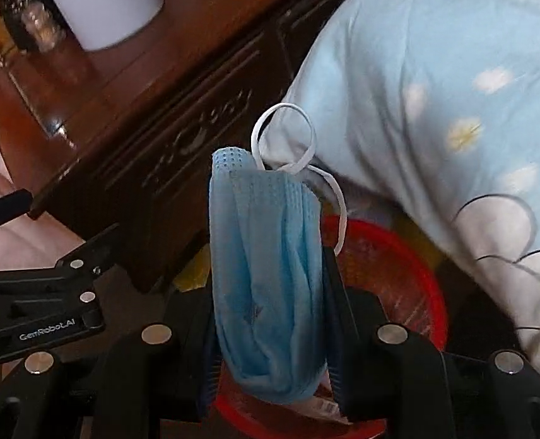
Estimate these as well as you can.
point (122,12) distance from viewpoint = 434 mm.
3D dist point (134,152) to point (125,217) = 90 mm.
lens-to-point (134,152) distance = 432 mm.
distance camera to point (21,121) = 440 mm.
point (122,12) ↔ point (21,121) distance = 205 mm.
farther object (point (140,286) | point (525,55)) = Point (140,286).
measured distance point (525,55) to point (475,277) = 121 mm.
farther one between point (125,217) and point (475,277) = Point (125,217).
